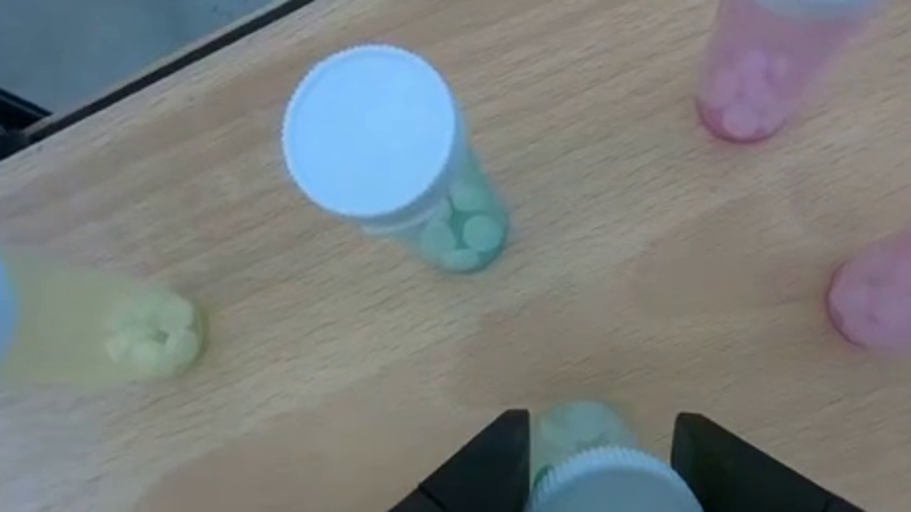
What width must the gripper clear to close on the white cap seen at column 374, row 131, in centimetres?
about 2.7 centimetres
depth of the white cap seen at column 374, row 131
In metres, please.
about 0.093 metres
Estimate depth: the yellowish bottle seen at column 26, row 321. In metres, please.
about 0.108 metres
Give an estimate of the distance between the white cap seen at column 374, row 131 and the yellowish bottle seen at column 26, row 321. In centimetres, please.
about 7.1 centimetres
